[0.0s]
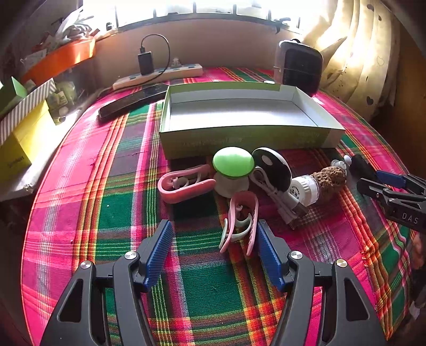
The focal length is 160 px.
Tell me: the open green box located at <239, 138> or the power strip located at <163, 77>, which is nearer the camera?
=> The open green box
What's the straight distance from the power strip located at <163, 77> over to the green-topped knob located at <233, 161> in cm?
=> Roughly 38.4cm
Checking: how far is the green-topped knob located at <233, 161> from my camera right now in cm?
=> Roughly 12.7cm
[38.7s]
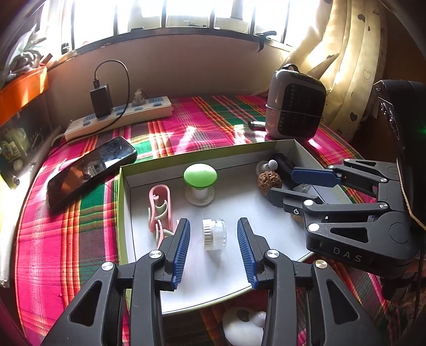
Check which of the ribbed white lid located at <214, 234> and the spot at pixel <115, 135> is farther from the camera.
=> The spot at pixel <115, 135>
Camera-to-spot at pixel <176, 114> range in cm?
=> Roughly 33.5cm
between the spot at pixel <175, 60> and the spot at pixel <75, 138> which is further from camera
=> The spot at pixel <175, 60>
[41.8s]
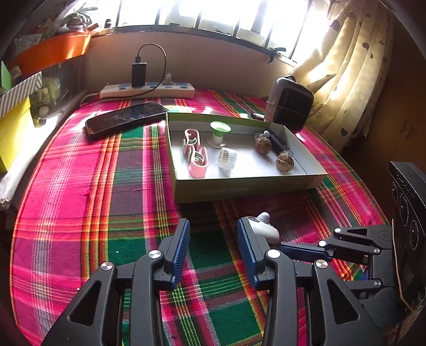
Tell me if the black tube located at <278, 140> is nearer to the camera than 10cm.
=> No
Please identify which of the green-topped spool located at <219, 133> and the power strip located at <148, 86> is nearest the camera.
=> The green-topped spool
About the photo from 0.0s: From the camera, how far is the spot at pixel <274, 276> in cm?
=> Roughly 6.9cm
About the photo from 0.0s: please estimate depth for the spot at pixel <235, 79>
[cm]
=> Roughly 37.4cm
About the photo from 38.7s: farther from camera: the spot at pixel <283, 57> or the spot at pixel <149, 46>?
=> The spot at pixel <283, 57>
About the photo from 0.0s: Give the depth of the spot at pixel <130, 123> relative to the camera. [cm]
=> Roughly 22.6cm
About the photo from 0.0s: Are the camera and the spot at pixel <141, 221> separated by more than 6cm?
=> Yes
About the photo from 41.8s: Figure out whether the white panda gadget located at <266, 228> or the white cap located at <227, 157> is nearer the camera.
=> The white panda gadget
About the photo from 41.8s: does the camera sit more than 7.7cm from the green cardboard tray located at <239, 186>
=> Yes
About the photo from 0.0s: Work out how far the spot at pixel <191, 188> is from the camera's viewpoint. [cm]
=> Roughly 12.9cm
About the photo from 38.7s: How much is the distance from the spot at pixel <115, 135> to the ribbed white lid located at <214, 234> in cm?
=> Roughly 27.5cm
